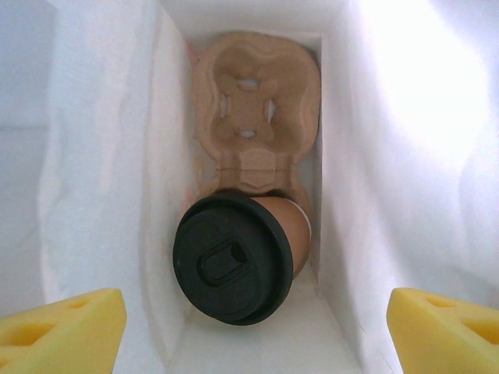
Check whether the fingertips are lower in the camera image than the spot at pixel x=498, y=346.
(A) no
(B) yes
A

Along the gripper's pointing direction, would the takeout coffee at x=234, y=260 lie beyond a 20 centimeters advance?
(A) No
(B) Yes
A

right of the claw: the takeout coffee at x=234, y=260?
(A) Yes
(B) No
B

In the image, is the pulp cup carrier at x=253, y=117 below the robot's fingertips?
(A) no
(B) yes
A

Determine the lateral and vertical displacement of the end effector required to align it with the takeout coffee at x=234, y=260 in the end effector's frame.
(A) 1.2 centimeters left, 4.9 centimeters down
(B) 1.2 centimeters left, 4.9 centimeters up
A

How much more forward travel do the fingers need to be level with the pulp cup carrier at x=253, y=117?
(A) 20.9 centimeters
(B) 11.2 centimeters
A

